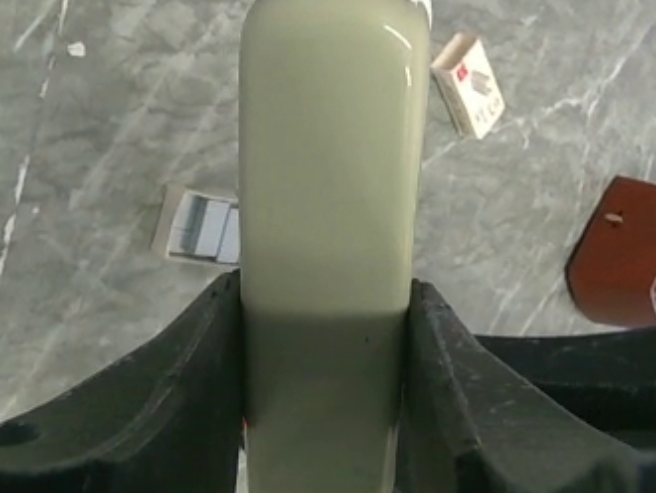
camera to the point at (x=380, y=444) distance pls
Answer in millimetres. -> 137 mm
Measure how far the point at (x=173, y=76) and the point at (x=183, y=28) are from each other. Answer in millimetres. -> 20 mm
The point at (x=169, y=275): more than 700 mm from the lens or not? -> No
